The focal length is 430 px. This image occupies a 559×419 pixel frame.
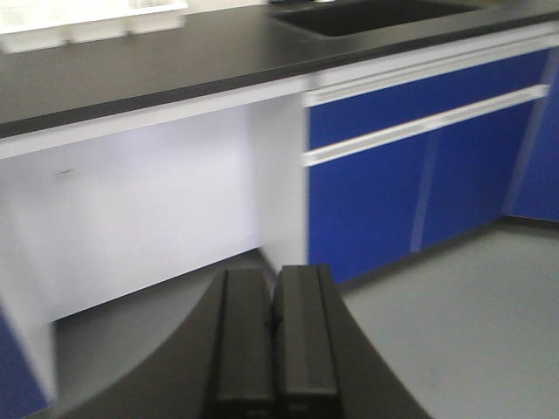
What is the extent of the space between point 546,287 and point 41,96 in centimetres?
138.2

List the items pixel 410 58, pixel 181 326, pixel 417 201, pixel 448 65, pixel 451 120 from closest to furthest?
pixel 181 326
pixel 410 58
pixel 448 65
pixel 451 120
pixel 417 201

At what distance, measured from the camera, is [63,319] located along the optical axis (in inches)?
50.09

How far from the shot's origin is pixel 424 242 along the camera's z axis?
4.377ft

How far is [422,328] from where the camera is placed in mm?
1165

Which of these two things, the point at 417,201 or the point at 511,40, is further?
the point at 417,201

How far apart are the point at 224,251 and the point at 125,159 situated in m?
0.474

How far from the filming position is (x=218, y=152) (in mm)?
1256

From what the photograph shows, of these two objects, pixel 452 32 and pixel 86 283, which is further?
pixel 86 283

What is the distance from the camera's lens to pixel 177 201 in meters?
1.273

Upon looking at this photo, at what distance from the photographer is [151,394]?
66 mm

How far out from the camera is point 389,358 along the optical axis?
3.615 feet

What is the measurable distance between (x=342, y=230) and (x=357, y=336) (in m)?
1.075

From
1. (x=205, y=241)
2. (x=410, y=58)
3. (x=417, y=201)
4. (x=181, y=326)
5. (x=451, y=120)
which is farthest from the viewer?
(x=205, y=241)

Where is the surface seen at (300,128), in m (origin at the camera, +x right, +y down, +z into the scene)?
(0.070, -0.138, 0.962)

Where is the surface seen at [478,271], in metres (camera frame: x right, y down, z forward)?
(0.643, 0.252, 1.331)

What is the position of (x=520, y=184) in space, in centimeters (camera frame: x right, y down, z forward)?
(80.8, -1.8, 139.5)

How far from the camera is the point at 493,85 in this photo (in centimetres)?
113.0

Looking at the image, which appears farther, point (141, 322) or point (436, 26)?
point (141, 322)

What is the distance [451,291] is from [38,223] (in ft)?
3.800

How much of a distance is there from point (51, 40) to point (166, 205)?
0.520 meters

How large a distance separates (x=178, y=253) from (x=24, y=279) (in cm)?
44.8

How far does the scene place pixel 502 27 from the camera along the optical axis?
3.339 feet
